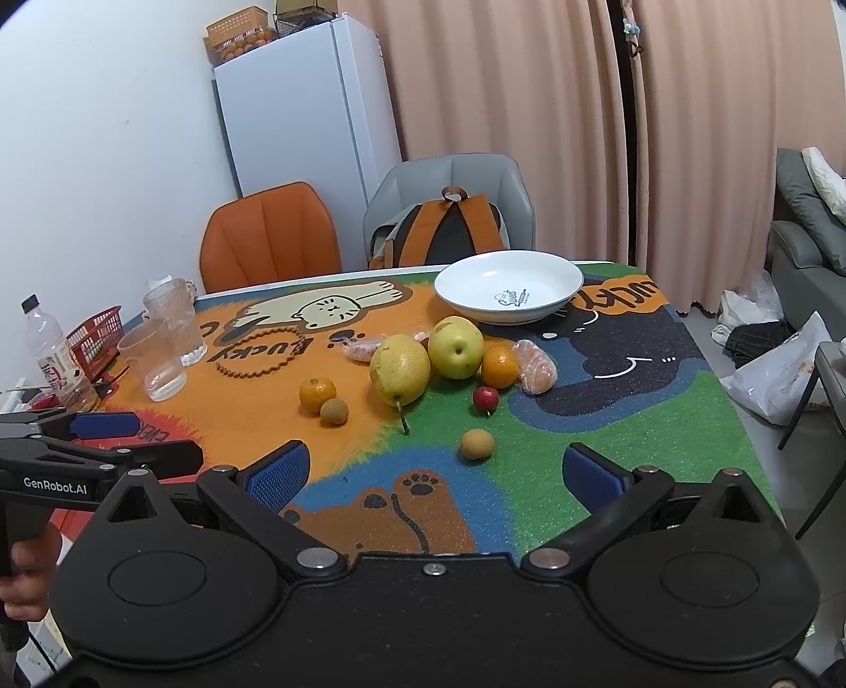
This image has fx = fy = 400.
To push the kiwi toward the wrapped peeled mandarin at pixel column 535, row 367, should I put my hand on the left or right side of the kiwi, as seen from the camera? left
If the photo were rotated 180 degrees, which side of the small red fruit at pixel column 485, row 398 would the kiwi be on, right or left? right
